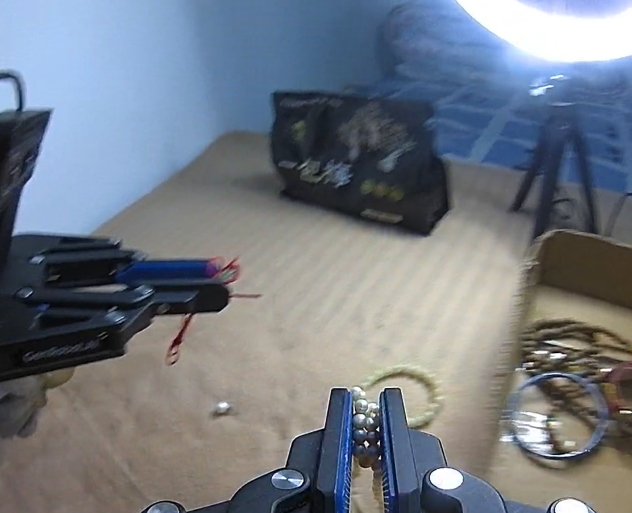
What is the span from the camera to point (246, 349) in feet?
1.13

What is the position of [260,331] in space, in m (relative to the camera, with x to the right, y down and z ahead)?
(-0.051, 0.067, 0.360)

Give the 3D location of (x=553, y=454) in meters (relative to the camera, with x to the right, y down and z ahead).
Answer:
(0.155, 0.129, 0.210)

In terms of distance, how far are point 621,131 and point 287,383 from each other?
93.4cm

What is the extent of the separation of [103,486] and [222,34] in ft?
2.48

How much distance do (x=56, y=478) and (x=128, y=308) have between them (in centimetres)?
23.4

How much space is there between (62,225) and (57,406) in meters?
0.34

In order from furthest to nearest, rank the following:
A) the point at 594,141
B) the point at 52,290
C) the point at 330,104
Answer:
the point at 594,141 → the point at 330,104 → the point at 52,290

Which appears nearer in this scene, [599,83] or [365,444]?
[365,444]

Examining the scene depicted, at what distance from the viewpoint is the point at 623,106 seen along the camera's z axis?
891 millimetres

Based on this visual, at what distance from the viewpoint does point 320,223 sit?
494 millimetres

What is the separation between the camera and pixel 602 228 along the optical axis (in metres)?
0.41

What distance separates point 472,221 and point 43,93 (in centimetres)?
62.8

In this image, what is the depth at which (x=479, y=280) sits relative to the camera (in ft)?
1.22

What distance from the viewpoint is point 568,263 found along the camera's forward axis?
1.046ft

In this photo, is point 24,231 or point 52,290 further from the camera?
point 24,231

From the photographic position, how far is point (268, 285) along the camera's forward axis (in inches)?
16.26

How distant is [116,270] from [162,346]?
18.0cm

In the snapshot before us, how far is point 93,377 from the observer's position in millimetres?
347

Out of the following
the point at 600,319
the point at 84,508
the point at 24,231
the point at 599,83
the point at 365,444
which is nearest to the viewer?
the point at 365,444

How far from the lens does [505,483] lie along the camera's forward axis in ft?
0.67

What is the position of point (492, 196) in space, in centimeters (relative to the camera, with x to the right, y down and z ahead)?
(23.1, -8.3, 49.6)

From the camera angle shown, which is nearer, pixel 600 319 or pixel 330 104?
pixel 600 319
